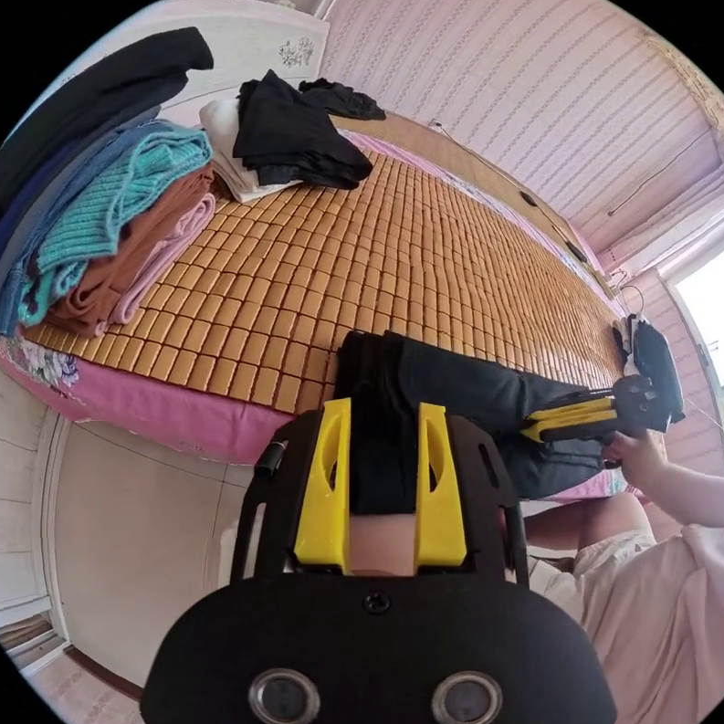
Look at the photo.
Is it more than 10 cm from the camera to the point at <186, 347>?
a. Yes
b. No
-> a.
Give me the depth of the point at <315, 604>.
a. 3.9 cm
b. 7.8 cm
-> a.
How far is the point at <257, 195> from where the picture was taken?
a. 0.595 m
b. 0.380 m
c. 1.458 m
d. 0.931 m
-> b.
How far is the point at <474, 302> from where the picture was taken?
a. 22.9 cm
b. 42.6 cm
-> b.
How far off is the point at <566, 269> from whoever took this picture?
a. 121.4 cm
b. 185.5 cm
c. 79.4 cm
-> c.
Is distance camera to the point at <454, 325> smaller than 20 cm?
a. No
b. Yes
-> a.
